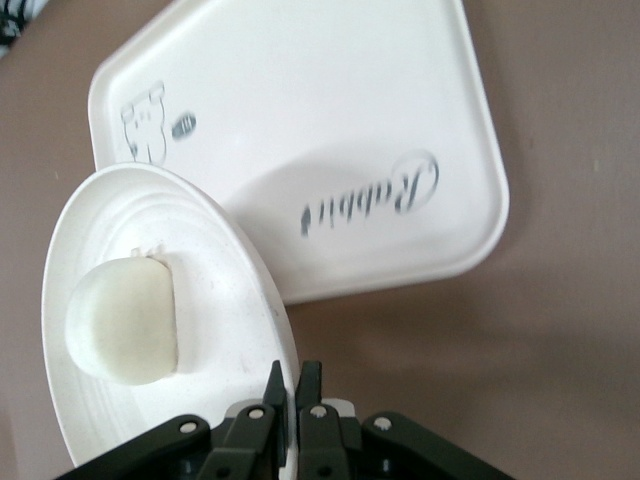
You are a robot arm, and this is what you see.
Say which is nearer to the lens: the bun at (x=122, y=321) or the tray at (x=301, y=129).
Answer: the bun
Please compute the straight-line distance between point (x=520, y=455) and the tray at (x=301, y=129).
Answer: 20.6 cm
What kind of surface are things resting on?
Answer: A plain brown surface
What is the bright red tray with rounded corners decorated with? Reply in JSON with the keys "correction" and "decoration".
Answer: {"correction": "The tray is white, not red.", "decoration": "dark lettering and a small cartoon drawing"}
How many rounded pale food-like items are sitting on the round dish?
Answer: There is one.
